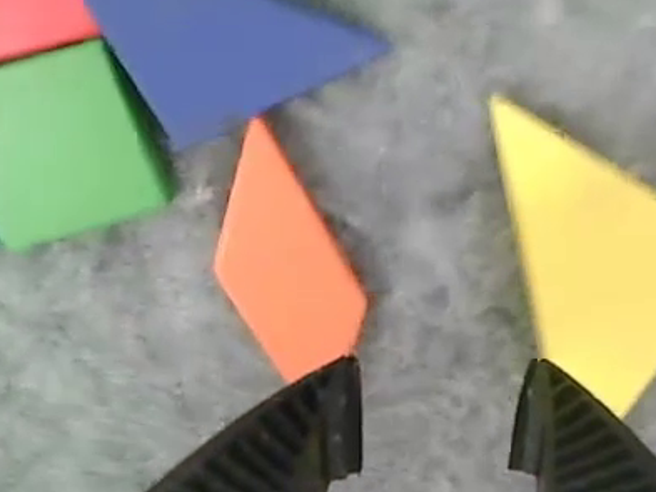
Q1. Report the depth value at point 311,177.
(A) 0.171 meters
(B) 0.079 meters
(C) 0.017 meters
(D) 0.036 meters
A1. (A) 0.171 meters

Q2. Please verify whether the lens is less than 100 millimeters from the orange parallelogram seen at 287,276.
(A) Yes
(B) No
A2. (B) No

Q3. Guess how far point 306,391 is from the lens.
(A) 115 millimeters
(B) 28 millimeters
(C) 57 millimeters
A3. (A) 115 millimeters

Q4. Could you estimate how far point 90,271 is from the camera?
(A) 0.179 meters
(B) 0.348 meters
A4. (A) 0.179 meters

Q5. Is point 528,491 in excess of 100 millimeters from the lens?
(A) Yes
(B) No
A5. (A) Yes

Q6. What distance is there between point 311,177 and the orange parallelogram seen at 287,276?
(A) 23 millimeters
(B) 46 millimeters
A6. (A) 23 millimeters

